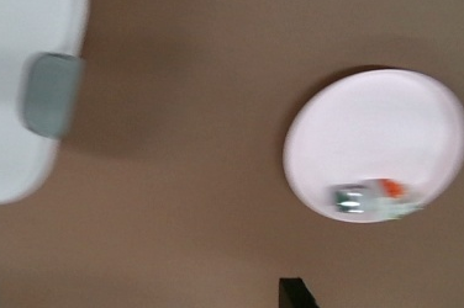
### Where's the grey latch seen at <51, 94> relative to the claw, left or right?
For the grey latch seen at <51, 94>, it's left.

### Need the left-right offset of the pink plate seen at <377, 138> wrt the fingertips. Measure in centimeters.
For the pink plate seen at <377, 138>: 23.9 centimeters right.

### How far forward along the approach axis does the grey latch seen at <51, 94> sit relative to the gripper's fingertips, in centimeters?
It's 18.7 centimeters.

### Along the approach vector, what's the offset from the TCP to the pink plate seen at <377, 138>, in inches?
Around 13.8 inches forward.

